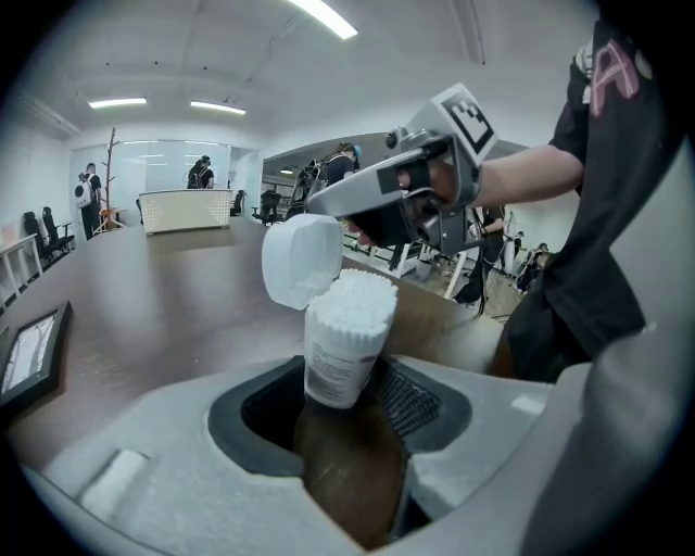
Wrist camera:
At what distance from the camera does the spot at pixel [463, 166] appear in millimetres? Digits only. 100
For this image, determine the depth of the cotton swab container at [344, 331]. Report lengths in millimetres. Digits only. 78
